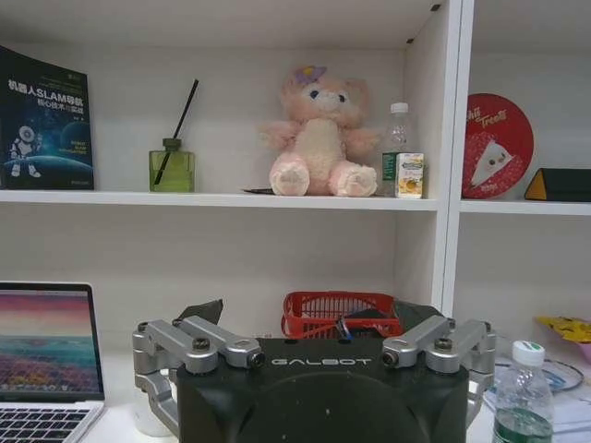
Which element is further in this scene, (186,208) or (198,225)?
(198,225)

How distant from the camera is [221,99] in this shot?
2.681 ft

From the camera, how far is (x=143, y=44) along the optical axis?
785 mm

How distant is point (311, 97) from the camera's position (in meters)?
0.723

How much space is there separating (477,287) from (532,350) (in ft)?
1.544

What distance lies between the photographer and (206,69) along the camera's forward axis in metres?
0.808

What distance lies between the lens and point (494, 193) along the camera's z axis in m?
0.754

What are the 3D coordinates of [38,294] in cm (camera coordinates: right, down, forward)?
(-37.5, 10.5, 53.2)

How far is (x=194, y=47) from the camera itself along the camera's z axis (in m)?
0.796

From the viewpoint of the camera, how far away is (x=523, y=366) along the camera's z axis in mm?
428

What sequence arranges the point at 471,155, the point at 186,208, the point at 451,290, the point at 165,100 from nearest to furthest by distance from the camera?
the point at 451,290, the point at 186,208, the point at 471,155, the point at 165,100

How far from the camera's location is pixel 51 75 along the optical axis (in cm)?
73.6

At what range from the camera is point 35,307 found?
1.761 ft

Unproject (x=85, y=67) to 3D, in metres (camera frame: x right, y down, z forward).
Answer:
(-0.464, -0.354, 0.807)

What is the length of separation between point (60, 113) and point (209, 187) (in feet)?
1.119

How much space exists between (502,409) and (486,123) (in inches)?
21.69

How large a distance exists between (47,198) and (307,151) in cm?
45.5

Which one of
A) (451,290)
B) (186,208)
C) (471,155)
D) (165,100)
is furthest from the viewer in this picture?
(165,100)

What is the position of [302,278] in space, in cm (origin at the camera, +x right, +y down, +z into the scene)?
(2.7, 12.8, 85.9)

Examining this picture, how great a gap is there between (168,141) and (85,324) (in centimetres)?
41.5

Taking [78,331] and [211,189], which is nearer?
[78,331]

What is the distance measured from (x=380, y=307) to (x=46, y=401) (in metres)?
0.661

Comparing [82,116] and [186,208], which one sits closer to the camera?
[186,208]
